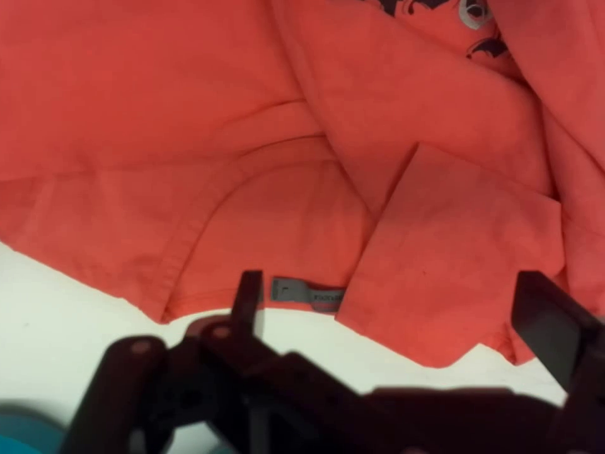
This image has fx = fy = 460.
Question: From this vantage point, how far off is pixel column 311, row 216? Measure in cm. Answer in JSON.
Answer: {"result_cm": 25.1}

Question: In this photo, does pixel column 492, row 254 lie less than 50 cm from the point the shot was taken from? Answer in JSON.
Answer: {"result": true}

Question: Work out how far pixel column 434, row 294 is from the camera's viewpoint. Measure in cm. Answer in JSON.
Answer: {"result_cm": 24.8}

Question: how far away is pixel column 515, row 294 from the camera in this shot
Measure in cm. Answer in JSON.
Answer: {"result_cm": 15.9}

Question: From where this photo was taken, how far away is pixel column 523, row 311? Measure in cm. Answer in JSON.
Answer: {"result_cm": 15.3}

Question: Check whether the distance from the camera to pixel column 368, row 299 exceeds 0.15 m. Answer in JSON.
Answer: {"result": true}

